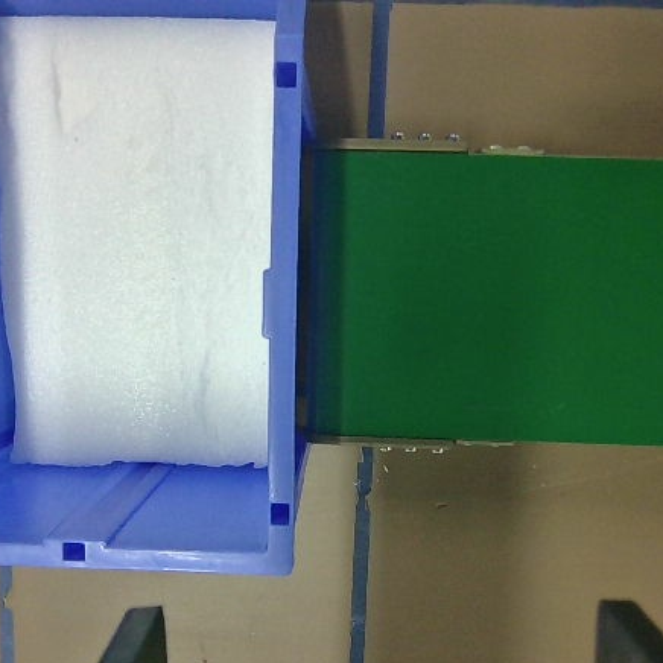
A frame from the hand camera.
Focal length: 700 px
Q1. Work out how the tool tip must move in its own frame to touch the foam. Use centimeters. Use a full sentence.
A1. Reaching the foam means the fingers travel 12 cm left, 17 cm up and 25 cm forward.

